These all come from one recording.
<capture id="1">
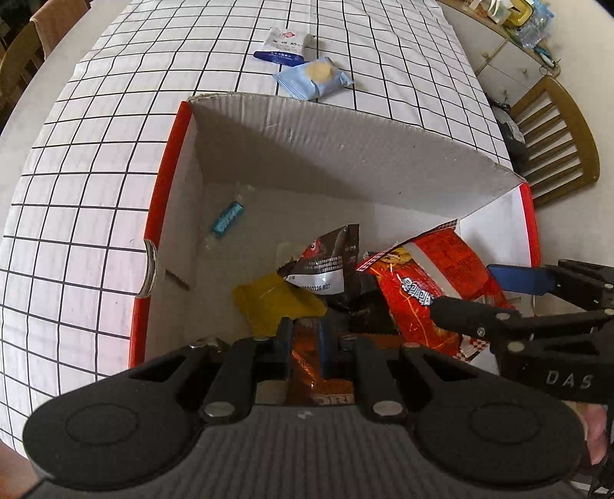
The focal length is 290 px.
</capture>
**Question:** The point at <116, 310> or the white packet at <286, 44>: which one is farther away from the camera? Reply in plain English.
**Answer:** In terms of distance to the camera, between the point at <116, 310> and the white packet at <286, 44> the larger belongs to the white packet at <286, 44>.

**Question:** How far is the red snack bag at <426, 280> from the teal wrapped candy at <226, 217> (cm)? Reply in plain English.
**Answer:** The red snack bag at <426, 280> and the teal wrapped candy at <226, 217> are 16.3cm apart.

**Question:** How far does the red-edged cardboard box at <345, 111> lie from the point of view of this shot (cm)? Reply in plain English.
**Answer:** The camera's distance to the red-edged cardboard box at <345, 111> comes out to 16.5cm.

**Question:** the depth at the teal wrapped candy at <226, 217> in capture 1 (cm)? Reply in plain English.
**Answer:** The photo places the teal wrapped candy at <226, 217> in capture 1 at a depth of 23.4cm.

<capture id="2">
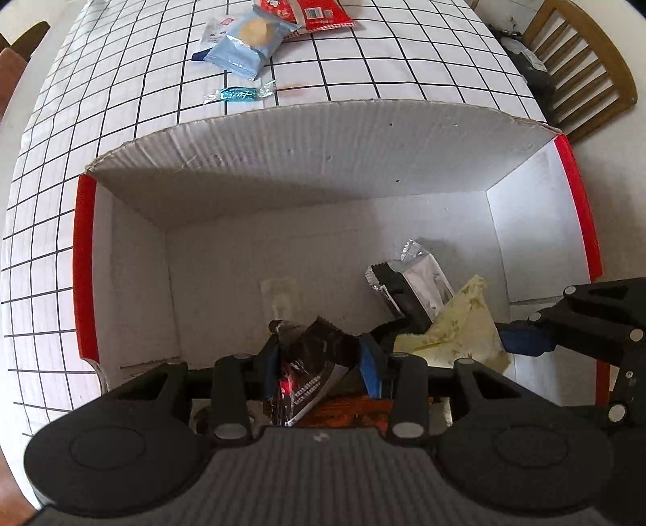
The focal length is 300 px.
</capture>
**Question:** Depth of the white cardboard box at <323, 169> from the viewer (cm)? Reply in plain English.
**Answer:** The camera is separated from the white cardboard box at <323, 169> by 17.6cm.

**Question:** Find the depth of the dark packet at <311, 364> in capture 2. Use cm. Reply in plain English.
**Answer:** The dark packet at <311, 364> in capture 2 has a depth from the camera of 13.2cm.

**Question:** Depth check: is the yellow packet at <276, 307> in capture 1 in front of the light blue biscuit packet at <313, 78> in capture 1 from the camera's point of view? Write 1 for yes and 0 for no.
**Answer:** 1

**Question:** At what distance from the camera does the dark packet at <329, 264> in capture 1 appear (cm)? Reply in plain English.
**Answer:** Looking through the camera, the dark packet at <329, 264> in capture 1 is about 19.4cm away.

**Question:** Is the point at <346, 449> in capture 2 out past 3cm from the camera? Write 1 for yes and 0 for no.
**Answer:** 1

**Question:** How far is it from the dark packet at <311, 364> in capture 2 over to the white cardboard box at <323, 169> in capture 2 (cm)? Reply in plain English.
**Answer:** Between the dark packet at <311, 364> in capture 2 and the white cardboard box at <323, 169> in capture 2, the distance is 11.2cm.

